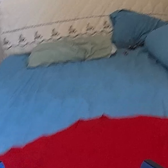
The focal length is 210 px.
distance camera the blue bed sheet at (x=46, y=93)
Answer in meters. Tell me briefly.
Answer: 1.01 metres.
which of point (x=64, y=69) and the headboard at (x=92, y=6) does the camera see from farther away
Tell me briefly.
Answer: It's the headboard at (x=92, y=6).
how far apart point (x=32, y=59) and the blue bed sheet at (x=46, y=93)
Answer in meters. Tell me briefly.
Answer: Around 0.59 metres.
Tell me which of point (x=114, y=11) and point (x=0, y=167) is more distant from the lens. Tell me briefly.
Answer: Point (x=114, y=11).
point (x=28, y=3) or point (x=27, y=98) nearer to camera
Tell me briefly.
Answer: The nearer one is point (x=27, y=98).
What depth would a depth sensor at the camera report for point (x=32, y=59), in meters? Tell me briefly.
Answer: I'd say 1.51 metres.
